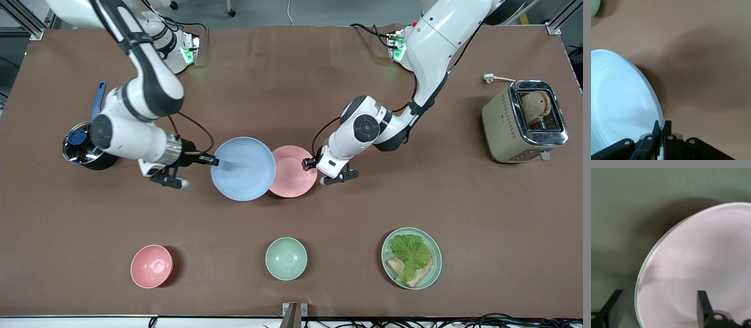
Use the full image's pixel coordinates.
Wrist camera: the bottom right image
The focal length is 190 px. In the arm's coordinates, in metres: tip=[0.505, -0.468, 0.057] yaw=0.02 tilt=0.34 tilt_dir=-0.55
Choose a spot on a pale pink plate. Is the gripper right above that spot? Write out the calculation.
Pale pink plate: at (723, 267)
Spot straight below the gripper: (652, 287)
Error right in the image ≈ 0.087 m
Error up in the image ≈ 0.007 m
Image right, in the arm's axes = (cos(yaw), sin(yaw)) = (cos(0.02), sin(0.02)) = (1.000, 0.020)
Image up, in the arm's axes = (-sin(yaw), cos(yaw)) = (-0.020, 1.000)
Move = error right × image right + error up × image up = 0.087 × (1.000, 0.020) + 0.007 × (-0.020, 1.000) = (0.087, 0.009) m
Goal = tip + move = (0.505, -0.468) + (0.087, 0.009) = (0.592, -0.459) m
Length of the move = √(0.087² + 0.009²) = 0.087 m
Lined up (within 0.02 m)? 0.087 ≥ 0.02, so no
